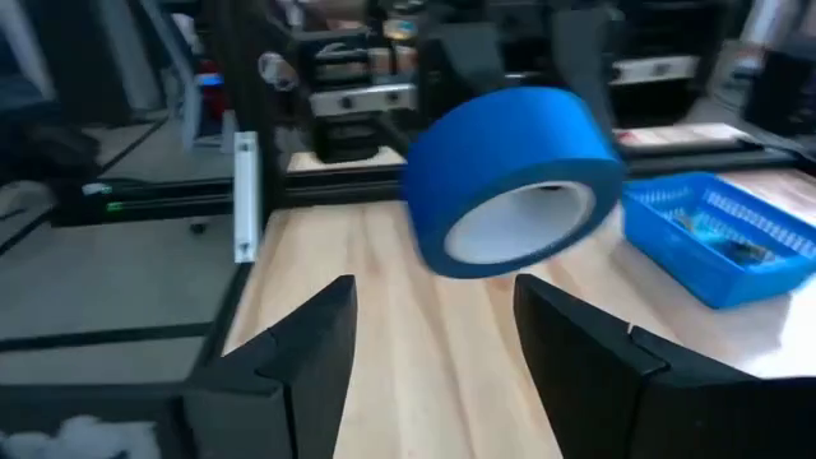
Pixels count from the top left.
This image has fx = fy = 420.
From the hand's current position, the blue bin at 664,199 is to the right.
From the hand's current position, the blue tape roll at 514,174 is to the right.
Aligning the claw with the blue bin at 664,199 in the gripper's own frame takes 26.6 centimeters right and 6.9 centimeters down.
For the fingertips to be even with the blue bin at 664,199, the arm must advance 32.6 centimeters.
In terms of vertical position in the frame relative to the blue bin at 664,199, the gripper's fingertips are further down.
